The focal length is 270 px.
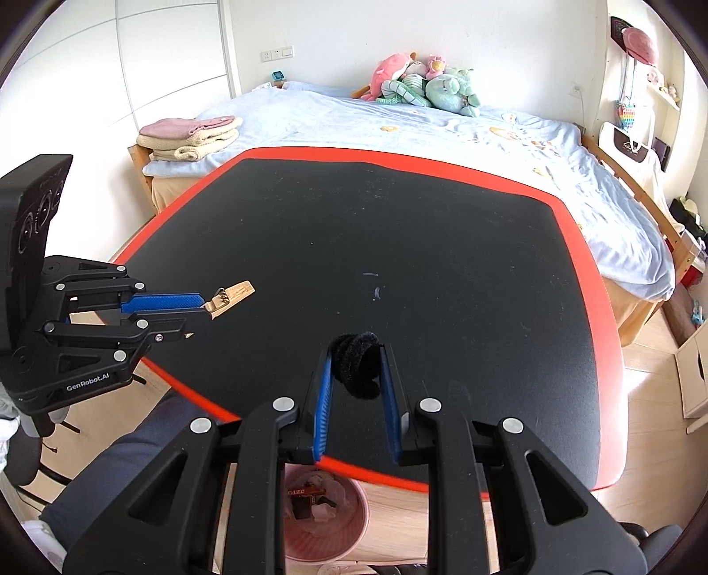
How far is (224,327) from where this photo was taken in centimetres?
24.4

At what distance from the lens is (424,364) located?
8.45 inches

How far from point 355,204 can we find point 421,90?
1128 millimetres

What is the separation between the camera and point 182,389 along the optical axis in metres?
0.20

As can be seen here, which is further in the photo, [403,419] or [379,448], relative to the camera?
[379,448]

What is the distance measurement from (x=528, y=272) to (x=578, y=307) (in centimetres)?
7.9

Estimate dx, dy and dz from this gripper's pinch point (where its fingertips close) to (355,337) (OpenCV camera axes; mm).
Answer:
(0, -14, -11)

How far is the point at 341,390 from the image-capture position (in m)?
0.20

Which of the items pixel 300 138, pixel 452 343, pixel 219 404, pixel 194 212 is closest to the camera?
pixel 219 404

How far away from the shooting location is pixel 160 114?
3.439 feet

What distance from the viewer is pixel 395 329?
0.783ft

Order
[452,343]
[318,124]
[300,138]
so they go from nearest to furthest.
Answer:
[452,343] → [300,138] → [318,124]

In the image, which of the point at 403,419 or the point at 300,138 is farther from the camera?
the point at 300,138

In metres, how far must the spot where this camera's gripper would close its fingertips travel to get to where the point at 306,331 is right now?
0.12

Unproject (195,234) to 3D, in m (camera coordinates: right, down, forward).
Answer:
(-0.234, -0.077, 0.349)

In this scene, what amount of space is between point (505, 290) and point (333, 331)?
0.19m

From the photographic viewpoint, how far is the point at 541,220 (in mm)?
350

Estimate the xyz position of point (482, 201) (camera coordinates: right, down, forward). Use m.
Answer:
(0.204, -0.136, 0.382)

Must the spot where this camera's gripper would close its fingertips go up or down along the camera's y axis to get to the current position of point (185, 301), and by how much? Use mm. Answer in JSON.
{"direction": "up", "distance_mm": 27}

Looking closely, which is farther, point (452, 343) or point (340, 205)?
point (340, 205)

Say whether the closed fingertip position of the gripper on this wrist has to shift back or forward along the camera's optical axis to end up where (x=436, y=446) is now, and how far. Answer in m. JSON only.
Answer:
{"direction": "back", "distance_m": 0.068}

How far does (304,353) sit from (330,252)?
0.13 metres

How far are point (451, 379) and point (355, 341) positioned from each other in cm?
12.9

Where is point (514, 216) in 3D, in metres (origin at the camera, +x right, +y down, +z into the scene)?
(0.246, -0.108, 0.356)

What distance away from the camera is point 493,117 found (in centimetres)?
106.4

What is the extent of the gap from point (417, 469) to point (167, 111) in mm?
1900

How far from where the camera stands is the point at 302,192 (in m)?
0.41
